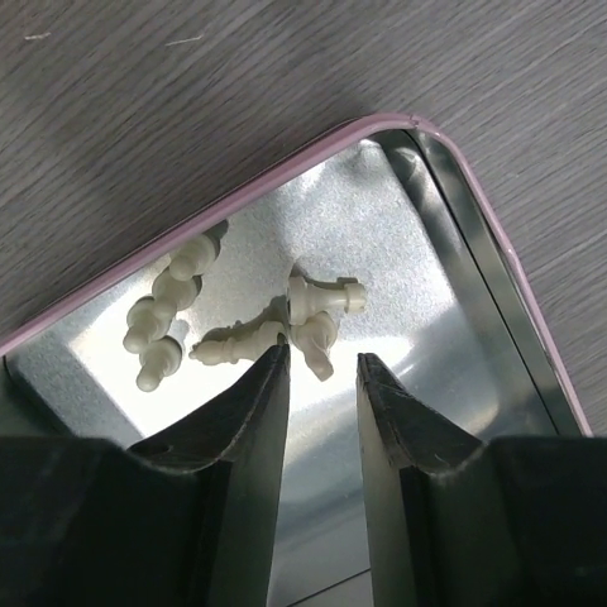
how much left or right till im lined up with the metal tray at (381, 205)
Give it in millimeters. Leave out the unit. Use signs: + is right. 21
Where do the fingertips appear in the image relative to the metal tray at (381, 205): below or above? below
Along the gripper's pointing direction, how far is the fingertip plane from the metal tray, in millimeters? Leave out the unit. 60
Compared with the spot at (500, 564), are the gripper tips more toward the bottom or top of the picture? top
